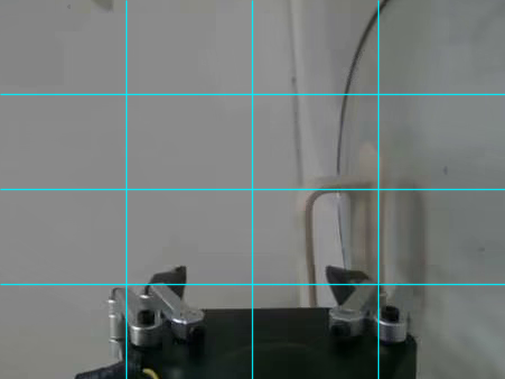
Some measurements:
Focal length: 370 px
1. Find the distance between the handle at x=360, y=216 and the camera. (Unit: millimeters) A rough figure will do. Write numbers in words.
two hundred millimetres
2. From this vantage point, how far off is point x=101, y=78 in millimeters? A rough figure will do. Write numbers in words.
five hundred twenty-six millimetres
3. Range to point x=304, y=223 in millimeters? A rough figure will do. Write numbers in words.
two hundred two millimetres
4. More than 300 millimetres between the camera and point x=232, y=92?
yep
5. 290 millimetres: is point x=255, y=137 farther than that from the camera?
yep
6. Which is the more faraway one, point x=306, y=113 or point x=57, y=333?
point x=57, y=333
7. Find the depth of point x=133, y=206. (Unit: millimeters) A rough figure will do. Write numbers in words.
five hundred fifty-nine millimetres
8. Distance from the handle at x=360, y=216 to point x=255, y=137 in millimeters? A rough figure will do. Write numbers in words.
three hundred sixty-six millimetres
